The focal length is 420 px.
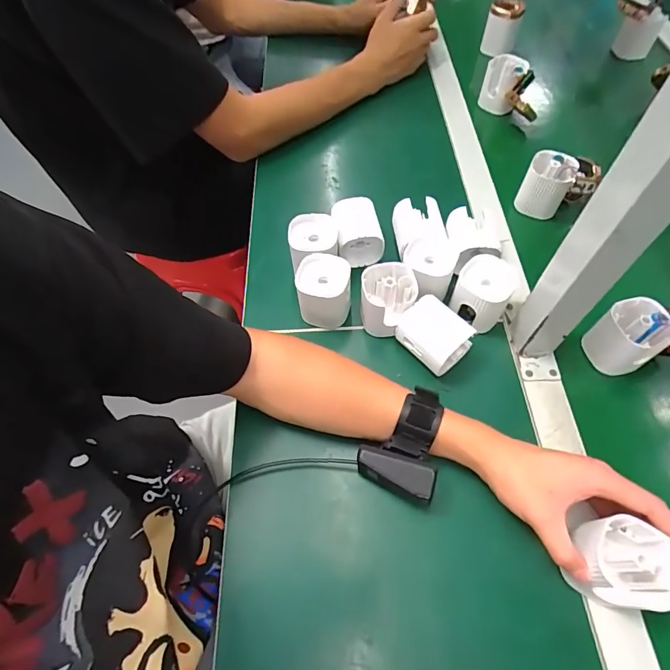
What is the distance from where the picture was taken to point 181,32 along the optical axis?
1.703 ft

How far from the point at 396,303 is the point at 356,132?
0.395 metres

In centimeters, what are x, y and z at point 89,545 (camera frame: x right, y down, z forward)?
(-16.0, 13.7, 27.2)

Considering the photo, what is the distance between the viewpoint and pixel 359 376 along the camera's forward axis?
0.384 meters

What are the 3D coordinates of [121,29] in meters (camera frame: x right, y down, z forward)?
(-0.258, -0.369, 0.504)

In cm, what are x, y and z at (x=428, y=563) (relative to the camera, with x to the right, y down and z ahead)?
(7.9, 19.3, 35.2)

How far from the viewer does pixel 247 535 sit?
1.240 ft

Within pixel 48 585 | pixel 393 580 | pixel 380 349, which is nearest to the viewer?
pixel 48 585

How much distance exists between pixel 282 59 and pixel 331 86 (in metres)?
0.385

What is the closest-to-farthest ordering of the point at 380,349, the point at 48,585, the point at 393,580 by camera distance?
the point at 48,585, the point at 393,580, the point at 380,349

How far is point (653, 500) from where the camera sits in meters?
0.312

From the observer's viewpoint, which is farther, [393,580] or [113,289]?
[393,580]

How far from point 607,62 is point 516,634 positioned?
961 millimetres

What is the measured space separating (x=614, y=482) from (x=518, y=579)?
0.107 meters

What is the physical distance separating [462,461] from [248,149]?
527 millimetres

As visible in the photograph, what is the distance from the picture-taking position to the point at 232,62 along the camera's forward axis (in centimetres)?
120.3

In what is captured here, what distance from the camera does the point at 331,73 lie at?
62.1 cm

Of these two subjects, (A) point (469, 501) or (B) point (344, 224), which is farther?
(B) point (344, 224)

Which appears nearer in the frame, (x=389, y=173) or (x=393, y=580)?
(x=393, y=580)

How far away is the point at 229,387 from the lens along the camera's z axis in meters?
0.372

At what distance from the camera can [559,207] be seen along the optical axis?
0.545m

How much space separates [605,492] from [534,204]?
1.259 feet

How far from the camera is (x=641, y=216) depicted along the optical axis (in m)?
0.279
